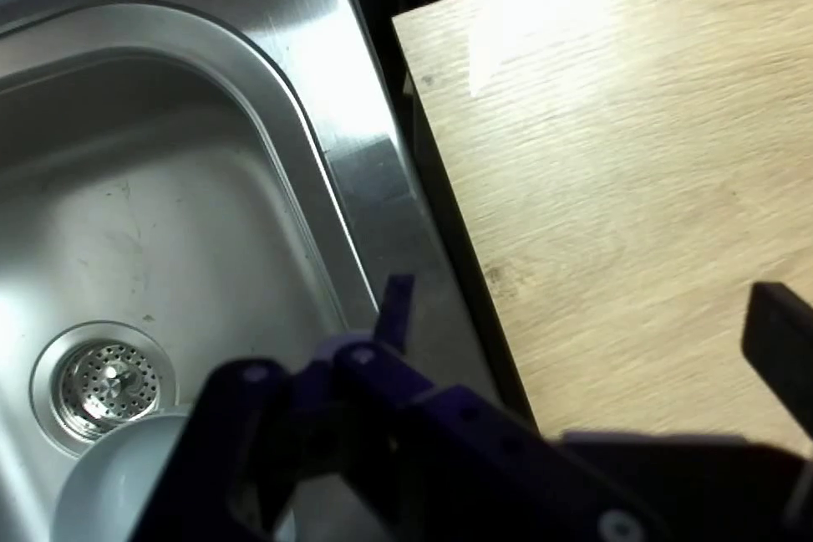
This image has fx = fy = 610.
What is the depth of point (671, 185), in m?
0.372
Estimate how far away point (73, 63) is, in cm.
35.5
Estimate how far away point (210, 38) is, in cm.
36.3
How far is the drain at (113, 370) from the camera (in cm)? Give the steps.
True span ≈ 11.3 cm
Edge pixels: (34, 411), (158, 348)
Apparent span = sqrt((158 - 34)^2 + (411 - 348)^2) = 139 px
Depth = focal length * true span / apparent span = 610 * 11.3 / 139 = 49.6 cm
